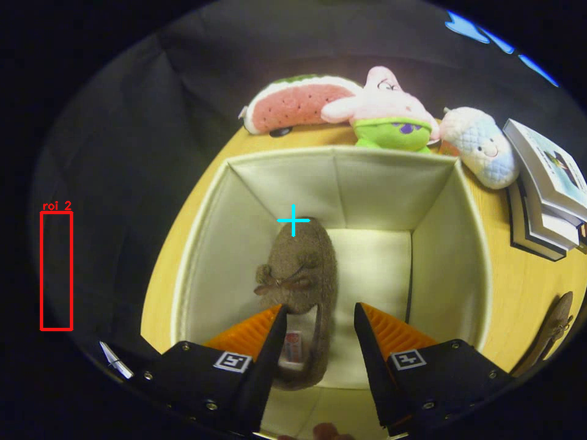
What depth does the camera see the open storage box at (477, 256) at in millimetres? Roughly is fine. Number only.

72

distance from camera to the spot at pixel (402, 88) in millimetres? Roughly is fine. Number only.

289

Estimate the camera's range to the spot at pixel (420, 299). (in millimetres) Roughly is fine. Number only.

148

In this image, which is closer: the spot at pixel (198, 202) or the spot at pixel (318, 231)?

spot at pixel (318, 231)

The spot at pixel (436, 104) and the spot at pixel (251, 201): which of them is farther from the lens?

spot at pixel (436, 104)

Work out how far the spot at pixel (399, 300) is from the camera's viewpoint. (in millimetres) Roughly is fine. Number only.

181

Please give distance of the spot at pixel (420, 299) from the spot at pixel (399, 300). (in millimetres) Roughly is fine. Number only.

37

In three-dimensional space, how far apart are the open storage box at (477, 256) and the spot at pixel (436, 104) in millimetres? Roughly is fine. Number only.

454

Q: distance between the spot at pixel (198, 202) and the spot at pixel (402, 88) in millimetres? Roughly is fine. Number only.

534

